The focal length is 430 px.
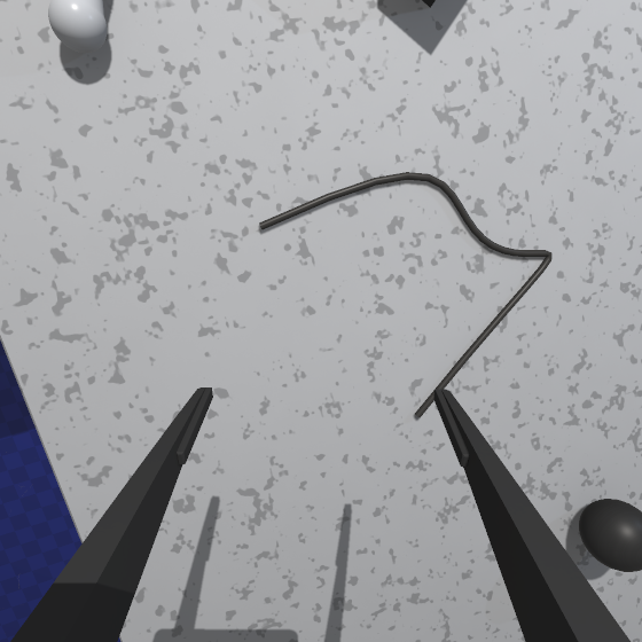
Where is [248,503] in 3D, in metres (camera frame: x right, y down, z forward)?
(-0.044, 0.111, 0.259)

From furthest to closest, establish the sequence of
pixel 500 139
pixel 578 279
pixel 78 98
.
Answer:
1. pixel 578 279
2. pixel 500 139
3. pixel 78 98

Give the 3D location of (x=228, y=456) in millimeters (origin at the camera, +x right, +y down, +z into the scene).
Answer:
(-55, 81, 253)

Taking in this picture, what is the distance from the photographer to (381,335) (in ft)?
0.84

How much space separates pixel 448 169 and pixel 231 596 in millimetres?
292

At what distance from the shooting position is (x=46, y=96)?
0.698ft

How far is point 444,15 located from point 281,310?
0.616 feet

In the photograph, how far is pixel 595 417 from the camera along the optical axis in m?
0.29

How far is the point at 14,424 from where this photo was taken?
892mm

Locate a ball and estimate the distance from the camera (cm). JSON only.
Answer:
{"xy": [613, 533], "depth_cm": 26.3}

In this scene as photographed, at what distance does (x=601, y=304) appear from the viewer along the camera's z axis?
0.28 meters

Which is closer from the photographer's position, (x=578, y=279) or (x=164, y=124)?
(x=164, y=124)

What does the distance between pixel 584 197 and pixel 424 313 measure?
124 mm

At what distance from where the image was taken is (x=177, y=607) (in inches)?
10.27

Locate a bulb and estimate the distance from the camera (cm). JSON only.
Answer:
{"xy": [78, 23], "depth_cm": 19.1}

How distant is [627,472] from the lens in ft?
0.98

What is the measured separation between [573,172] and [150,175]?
24.9 centimetres

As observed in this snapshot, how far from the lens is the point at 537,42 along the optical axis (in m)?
0.25

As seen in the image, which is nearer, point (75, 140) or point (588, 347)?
point (75, 140)
